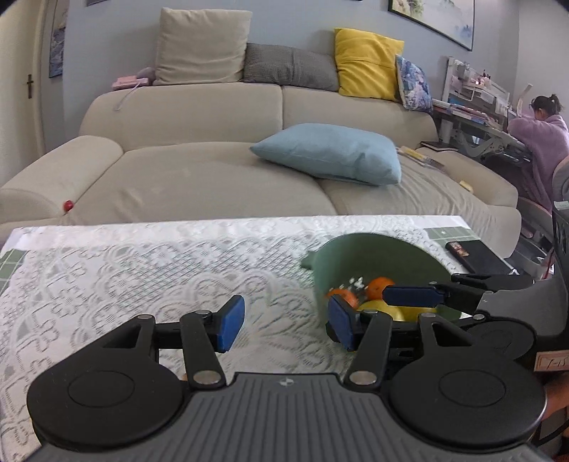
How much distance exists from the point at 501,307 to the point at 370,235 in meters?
0.262

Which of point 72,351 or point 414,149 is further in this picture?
point 414,149

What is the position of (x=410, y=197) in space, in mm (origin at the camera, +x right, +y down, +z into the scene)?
(380, -123, 744)

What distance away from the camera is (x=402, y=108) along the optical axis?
1.270 meters

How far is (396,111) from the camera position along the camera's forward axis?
1263 mm

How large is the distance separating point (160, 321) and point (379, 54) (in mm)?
1532

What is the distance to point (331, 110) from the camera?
118.9 centimetres

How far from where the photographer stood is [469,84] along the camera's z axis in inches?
50.54

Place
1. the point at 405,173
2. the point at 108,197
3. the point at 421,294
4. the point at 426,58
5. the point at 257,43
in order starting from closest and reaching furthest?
the point at 421,294, the point at 108,197, the point at 405,173, the point at 257,43, the point at 426,58

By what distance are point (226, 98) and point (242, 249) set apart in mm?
914

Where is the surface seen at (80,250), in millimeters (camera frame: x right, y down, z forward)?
(-392, 23, 393)

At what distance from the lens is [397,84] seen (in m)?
1.228

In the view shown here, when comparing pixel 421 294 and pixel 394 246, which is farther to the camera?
pixel 394 246

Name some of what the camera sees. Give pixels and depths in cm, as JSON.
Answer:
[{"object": "black flat box", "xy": [469, 252], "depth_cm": 49.2}, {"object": "blue pillow", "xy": [331, 153], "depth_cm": 72.5}, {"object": "green bowl", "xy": [373, 256], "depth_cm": 38.2}, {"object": "beige sofa", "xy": [213, 178], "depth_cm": 68.4}]

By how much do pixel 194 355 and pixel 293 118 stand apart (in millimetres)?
1246

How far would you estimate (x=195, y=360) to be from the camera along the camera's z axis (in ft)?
0.221

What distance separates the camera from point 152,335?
0.257 feet

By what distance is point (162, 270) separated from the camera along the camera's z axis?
15.11 inches
